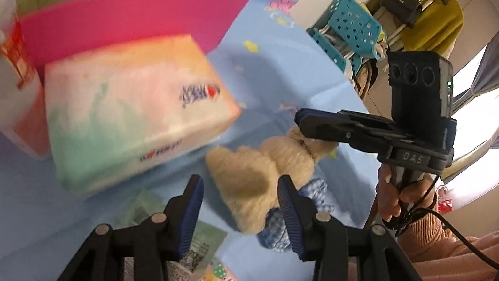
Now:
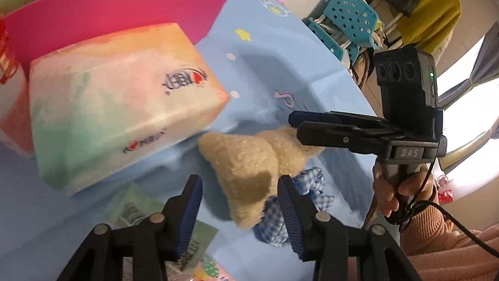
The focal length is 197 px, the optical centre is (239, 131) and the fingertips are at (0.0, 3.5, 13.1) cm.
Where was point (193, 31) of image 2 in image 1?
[205, 43]
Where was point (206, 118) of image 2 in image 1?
[217, 130]
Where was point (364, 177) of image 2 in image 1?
[365, 188]
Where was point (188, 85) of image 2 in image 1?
[202, 99]
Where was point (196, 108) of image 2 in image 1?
[209, 120]
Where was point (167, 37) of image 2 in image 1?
[181, 49]
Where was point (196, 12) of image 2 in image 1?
[208, 24]
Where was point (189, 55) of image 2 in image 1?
[203, 68]
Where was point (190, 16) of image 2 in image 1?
[203, 28]
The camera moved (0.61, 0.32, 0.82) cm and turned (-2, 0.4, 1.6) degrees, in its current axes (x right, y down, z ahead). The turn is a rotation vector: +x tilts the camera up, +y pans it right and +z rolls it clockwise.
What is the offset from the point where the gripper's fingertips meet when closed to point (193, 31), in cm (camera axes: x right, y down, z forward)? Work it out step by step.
Same point in image 1: (205, 43)
Lens distortion: too large to triangulate
Depth by eye ≈ 17.2 cm
Right of the camera ≈ -4.5 cm
Down from the camera ≈ -9.7 cm
Offset = (right, down, depth) − fingertips = (-4.5, -9.7, 17.2) − (0.0, 3.5, 13.1) = (-4.5, -13.2, 4.1) cm
Between the fingers? no
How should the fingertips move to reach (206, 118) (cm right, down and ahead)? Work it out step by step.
Same point in image 1: (217, 130)
Lens distortion: small
With the camera's turn undone = (217, 130) rotated by (2, -0.4, -1.6) degrees = (215, 124)
Disparity in x = 215 − 206 = 9 px, too small to triangulate
Depth by eye ≈ 13.4 cm
Right of the camera = (x − centre x) × depth / focal length = (206 − 239) × 13.4 / 197 = -2.2 cm
Down from the camera = (y − centre y) × depth / focal length = (118 − 131) × 13.4 / 197 = -0.9 cm
Offset = (right, down, depth) − fingertips = (-2.2, -0.9, 13.4) − (0.0, 3.5, 13.1) = (-2.2, -4.4, 0.3) cm
Between the fingers? no
